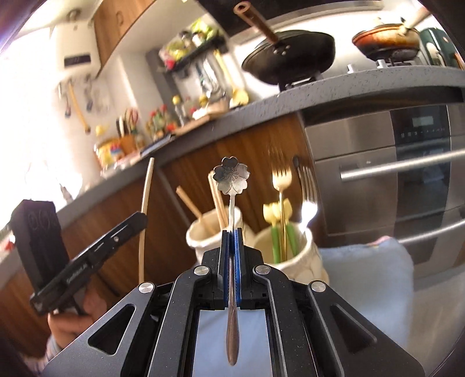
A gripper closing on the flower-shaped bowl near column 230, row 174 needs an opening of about 27 mm.
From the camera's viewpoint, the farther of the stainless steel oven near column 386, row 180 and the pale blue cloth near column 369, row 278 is the stainless steel oven.
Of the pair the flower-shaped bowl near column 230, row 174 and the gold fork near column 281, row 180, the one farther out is the gold fork.
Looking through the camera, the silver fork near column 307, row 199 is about 208 mm away.
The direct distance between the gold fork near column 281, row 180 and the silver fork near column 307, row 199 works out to 44 mm.
